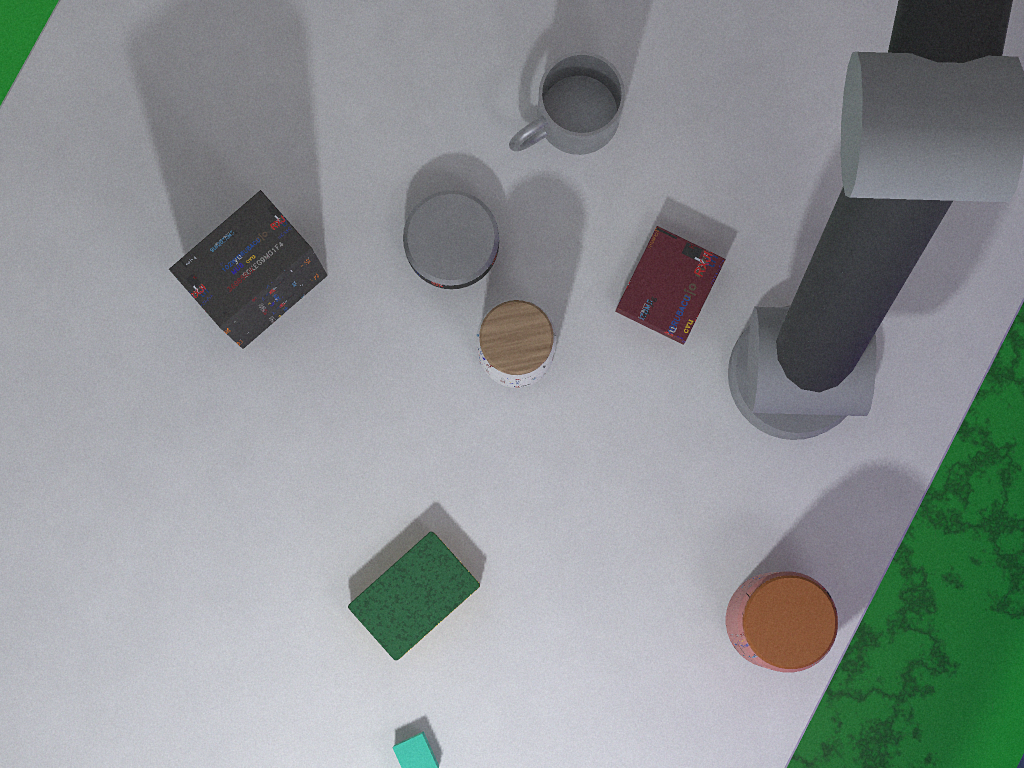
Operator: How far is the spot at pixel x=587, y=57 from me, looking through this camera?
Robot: 6.5 feet.
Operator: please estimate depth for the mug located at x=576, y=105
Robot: 6.7 feet.
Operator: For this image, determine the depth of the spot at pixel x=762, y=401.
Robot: 6.2 feet.
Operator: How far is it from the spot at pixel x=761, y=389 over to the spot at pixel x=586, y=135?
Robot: 0.9 feet.
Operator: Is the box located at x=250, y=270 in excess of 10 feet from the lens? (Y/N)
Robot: N.
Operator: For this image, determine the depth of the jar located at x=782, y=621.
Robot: 6.2 feet.
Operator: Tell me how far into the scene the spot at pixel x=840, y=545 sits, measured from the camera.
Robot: 6.6 feet.
